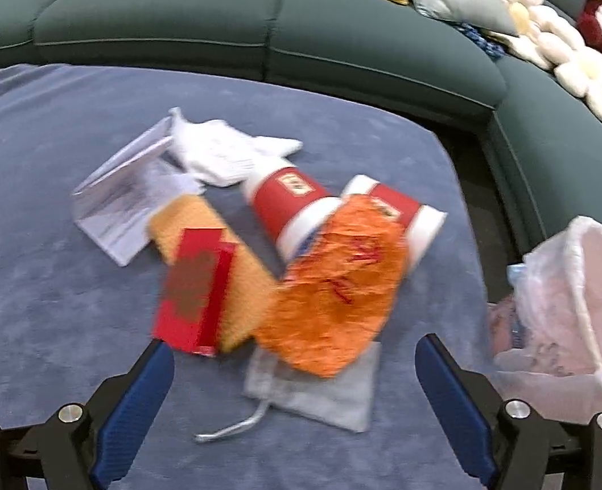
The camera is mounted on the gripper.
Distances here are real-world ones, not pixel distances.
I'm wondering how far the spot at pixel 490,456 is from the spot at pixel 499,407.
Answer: 1.5 cm
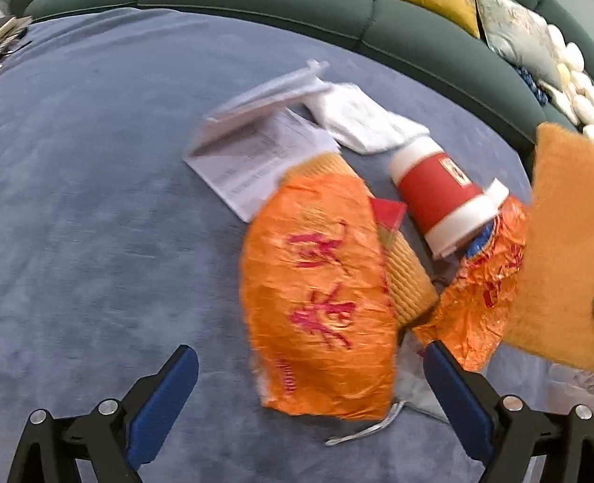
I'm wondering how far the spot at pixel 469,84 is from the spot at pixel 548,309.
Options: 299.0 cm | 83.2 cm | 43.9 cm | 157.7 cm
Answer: 83.2 cm
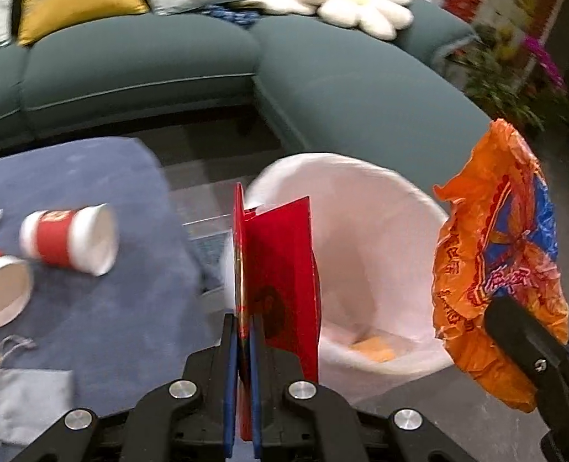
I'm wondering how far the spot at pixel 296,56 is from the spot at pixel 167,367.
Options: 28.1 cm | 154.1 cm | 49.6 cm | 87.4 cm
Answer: 87.4 cm
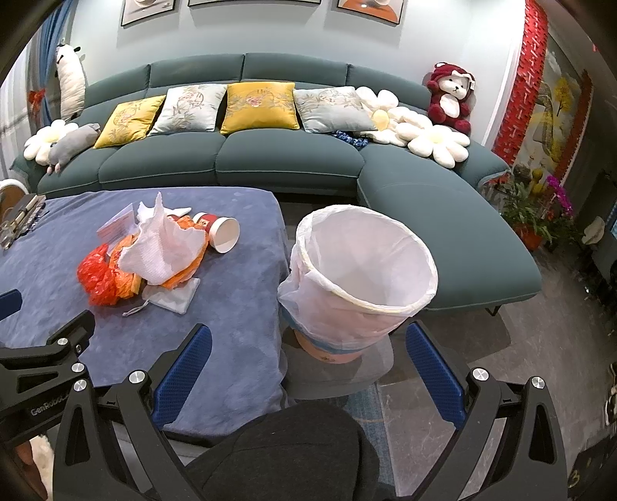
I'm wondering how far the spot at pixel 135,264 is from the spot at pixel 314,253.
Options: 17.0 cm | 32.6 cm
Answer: 32.6 cm
